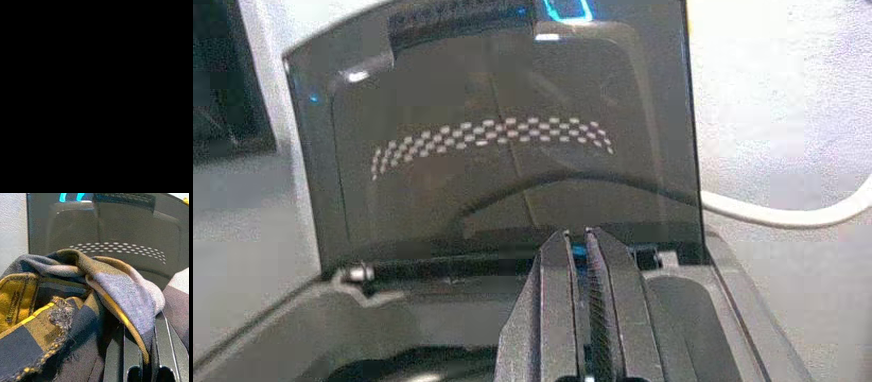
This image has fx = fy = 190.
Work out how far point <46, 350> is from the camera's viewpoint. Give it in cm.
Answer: 7.4cm
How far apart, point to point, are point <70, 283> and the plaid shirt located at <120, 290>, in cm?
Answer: 3.1cm
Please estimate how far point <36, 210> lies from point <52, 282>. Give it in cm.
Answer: 34.4cm
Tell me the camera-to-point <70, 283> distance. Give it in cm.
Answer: 10.2cm
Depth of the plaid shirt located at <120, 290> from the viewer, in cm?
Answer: 8.3cm
